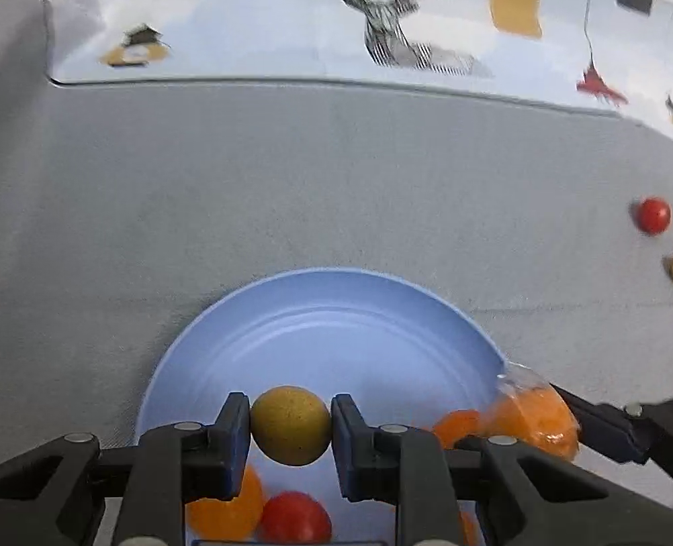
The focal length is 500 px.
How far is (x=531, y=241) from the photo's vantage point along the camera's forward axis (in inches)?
13.16

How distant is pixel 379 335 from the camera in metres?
0.263

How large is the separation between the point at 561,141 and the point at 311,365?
30.8 cm

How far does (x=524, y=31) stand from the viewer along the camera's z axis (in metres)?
0.474

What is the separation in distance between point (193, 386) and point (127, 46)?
31.9cm

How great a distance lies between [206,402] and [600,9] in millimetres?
577

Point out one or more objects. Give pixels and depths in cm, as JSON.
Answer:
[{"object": "blue plate", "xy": [328, 320], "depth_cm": 26.1}, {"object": "orange", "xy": [536, 420], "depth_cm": 16.9}, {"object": "small yellow-brown round fruit", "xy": [291, 425], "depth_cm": 12.8}]

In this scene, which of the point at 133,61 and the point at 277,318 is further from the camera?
the point at 133,61

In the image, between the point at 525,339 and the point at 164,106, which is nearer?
the point at 525,339

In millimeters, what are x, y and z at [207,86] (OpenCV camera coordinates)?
(-99, -147, 363)

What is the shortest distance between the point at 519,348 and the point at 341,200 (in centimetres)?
14.6

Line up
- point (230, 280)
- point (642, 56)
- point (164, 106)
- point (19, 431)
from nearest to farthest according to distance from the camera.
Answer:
point (19, 431), point (230, 280), point (164, 106), point (642, 56)

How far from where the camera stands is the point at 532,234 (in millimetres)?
338

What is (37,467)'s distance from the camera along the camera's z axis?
75mm

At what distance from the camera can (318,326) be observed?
26.0 centimetres

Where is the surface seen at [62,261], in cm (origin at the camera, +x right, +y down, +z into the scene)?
(-16.0, -0.8, 26.2)

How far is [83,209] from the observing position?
284 mm

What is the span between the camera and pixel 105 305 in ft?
0.830
